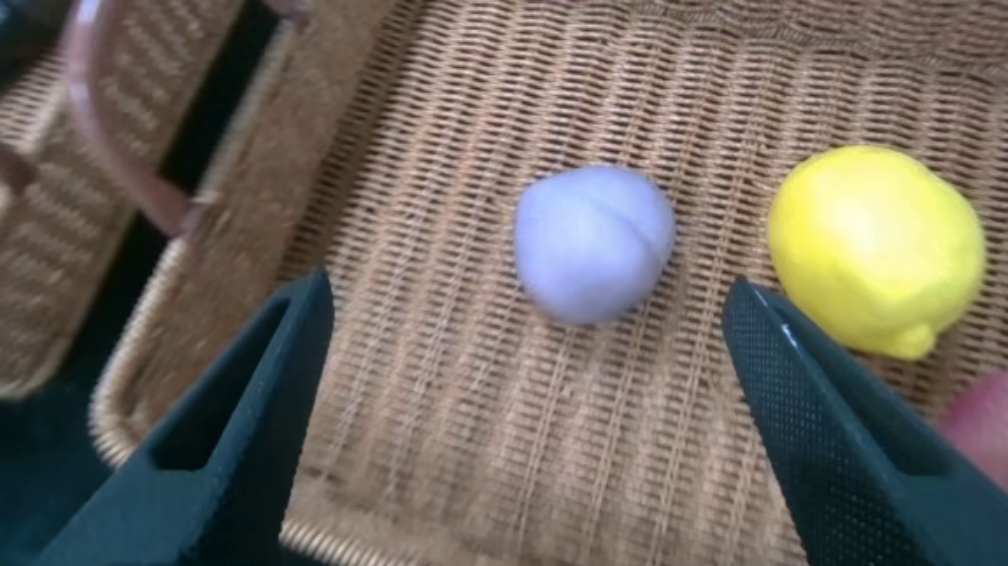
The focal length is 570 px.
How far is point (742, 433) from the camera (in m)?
0.241
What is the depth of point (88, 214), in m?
0.276
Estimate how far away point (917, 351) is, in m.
0.202
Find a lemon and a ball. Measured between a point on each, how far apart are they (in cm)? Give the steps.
Lemon: at (875, 246), depth ≈ 19.5 cm
Ball: at (595, 242), depth ≈ 22.0 cm
Offset across the image ≈ 9.3 cm
Depth offset = 22.0 − 19.5 = 2.5 cm
Straight-line distance = √(offset across the image² + depth offset²) = √(9.3² + 2.5²) = 9.6 cm
